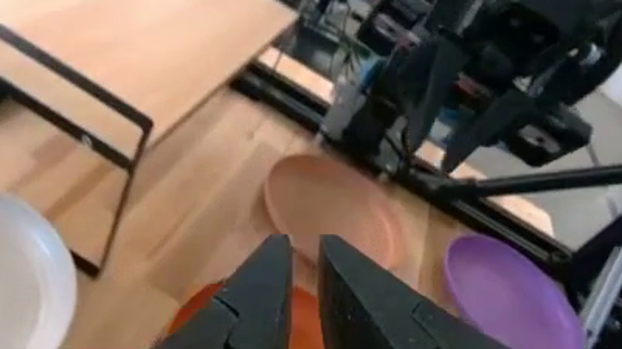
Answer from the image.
more distant of pixel x=126, y=293 / pixel x=230, y=307 ... pixel x=126, y=293
pixel x=351, y=216 to pixel x=230, y=307 straight line (cm) ... 58
farther target (pixel x=523, y=154, pixel x=196, y=148) ... pixel x=196, y=148
straight-line distance pixel x=227, y=3 to pixel x=126, y=293 (cm) ... 35
line length pixel x=307, y=317 to pixel x=196, y=148 (cm) ... 24
camera-to-pixel x=351, y=216 distance (cm) ... 65
pixel x=307, y=317 compared to pixel x=227, y=3, nearer ... pixel x=307, y=317
